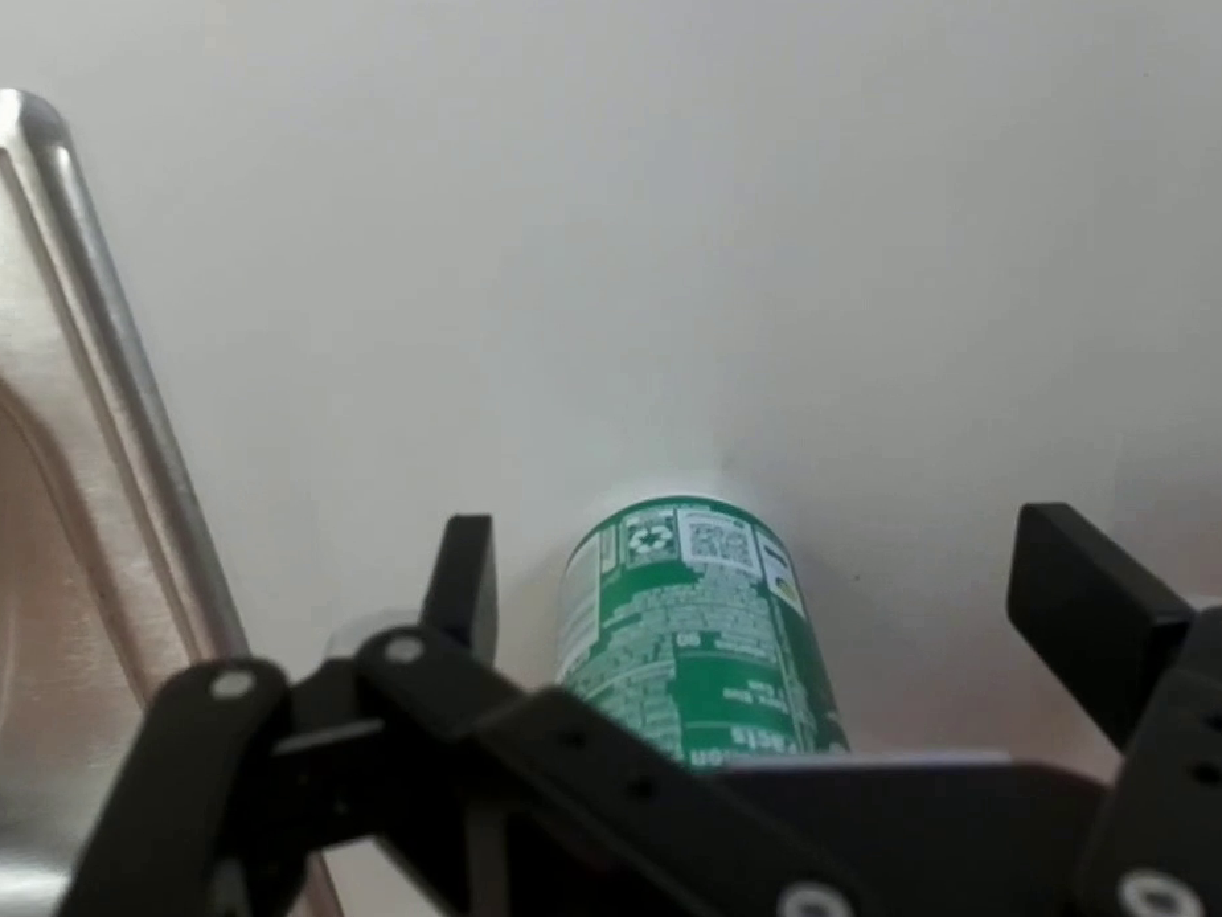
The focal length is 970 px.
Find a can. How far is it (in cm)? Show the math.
Position in the image: (697, 619)
Endpoints: (557, 643), (809, 618)
Apparent size = √((809 - 557)² + (643 - 618)²) = 253 px
Actual size ≈ 5.2 cm
Depth = focal length · actual size / apparent size = 970 · 5.2 / 253 = 19.9 cm
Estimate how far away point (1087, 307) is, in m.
0.205
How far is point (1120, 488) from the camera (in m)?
0.225
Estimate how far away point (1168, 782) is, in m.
0.085
